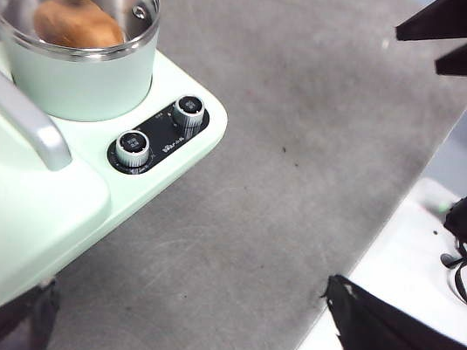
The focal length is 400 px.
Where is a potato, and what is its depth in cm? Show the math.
Pixel: (78, 24)
Edge pixels: (34, 16), (121, 30)
Size in the image = sqrt((121 - 34)^2 + (30 - 16)^2) = 88 px
Real size ≈ 8.5 cm
Depth = focal length * real size / size in the image = 400 * 8.5 / 88 = 38.6 cm
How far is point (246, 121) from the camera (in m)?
0.537
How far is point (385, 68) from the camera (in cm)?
65.0
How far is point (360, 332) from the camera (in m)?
0.101
